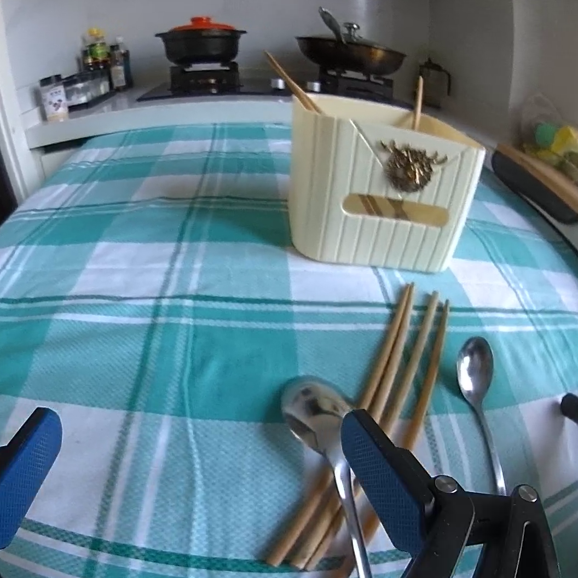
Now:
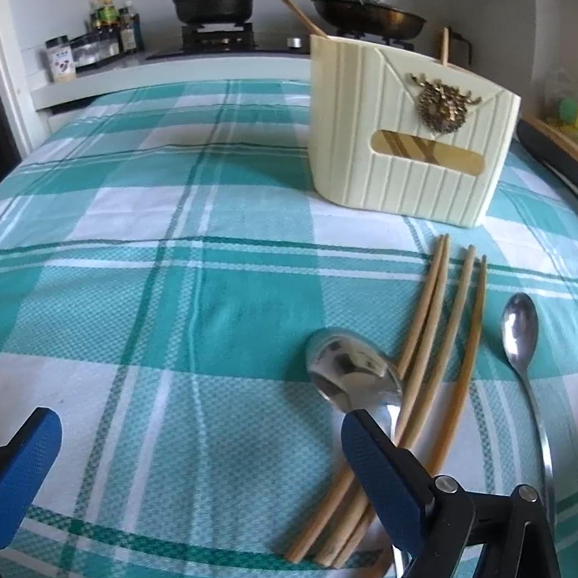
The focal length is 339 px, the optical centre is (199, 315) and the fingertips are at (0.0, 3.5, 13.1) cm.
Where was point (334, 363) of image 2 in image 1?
[305, 406]
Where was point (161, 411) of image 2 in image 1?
[163, 449]
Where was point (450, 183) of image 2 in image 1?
[416, 235]
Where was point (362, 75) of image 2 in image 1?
[336, 145]
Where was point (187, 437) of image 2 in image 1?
[185, 470]
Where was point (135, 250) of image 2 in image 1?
[134, 307]
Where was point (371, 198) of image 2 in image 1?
[343, 253]
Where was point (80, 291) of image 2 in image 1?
[87, 344]
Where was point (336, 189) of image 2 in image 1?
[311, 246]
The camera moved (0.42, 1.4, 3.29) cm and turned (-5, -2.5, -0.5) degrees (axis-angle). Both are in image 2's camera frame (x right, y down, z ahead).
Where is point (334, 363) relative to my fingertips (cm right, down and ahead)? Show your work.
Same point in image 1: (305, 406)
Lens distortion: too large to triangulate
Estimated depth ≈ 14.0 cm
Right of the camera ≈ 6.0 cm
Down from the camera ≈ 2.1 cm
Offset = (right, down, depth) − fingertips = (6.0, 2.1, 14.0) − (0.0, 3.5, 13.1) = (6.0, -1.4, 0.9) cm
Would closing now pinch that exact spot? no
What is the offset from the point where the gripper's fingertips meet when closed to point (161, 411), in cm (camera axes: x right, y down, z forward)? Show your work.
Same point in image 1: (163, 449)
Lens distortion: too large to triangulate
Estimated depth ≈ 14.1 cm
Right of the camera = (x − centre x) × depth / focal length = (161 − 199) × 14.1 / 339 = -1.6 cm
Down from the camera = (y − centre y) × depth / focal length = (411 − 315) × 14.1 / 339 = 4.0 cm
Offset = (right, down, depth) − fingertips = (-1.6, 4.0, 14.1) − (0.0, 3.5, 13.1) = (-1.6, 0.5, 1.0) cm
Would closing now pinch that exact spot? maybe
